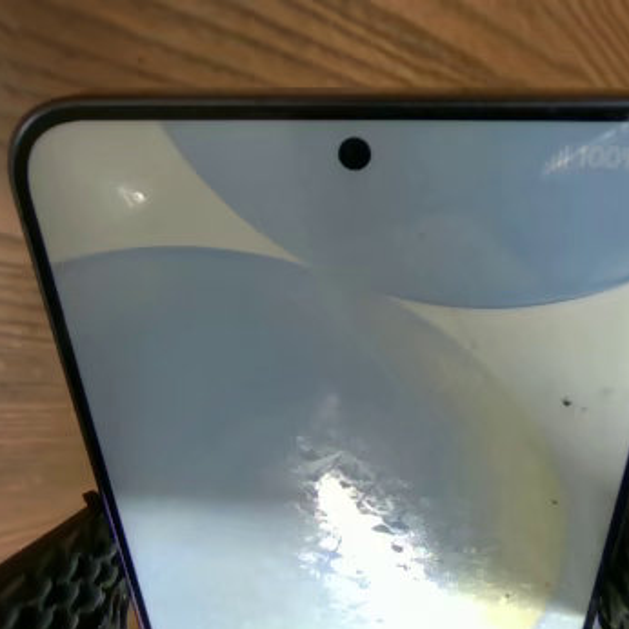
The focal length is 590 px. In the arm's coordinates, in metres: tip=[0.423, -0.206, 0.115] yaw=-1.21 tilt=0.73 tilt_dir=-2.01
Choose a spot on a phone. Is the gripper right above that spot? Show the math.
Phone: at (368, 280)
Going straight down, the gripper lands at: (366, 537)
Offset right in the image ≈ 0.008 m
Offset up in the image ≈ 0.045 m
Image right, in the arm's axes = (cos(yaw), sin(yaw)) = (cos(-1.21), sin(-1.21)) = (0.353, -0.936)
Image up, in the arm's axes = (-sin(yaw), cos(yaw)) = (0.936, 0.353)
Move = offset right × image right + offset up × image up = 0.008 × (0.353, -0.936) + 0.045 × (0.936, 0.353) = (0.045, 0.008) m
New position = tip + move = (0.423, -0.206) + (0.045, 0.008) = (0.468, -0.198) m
Distance to move = √(0.045² + 0.008²) = 0.046 m
Lined up (within 0.02 m)? 0.046 ≥ 0.02, so no
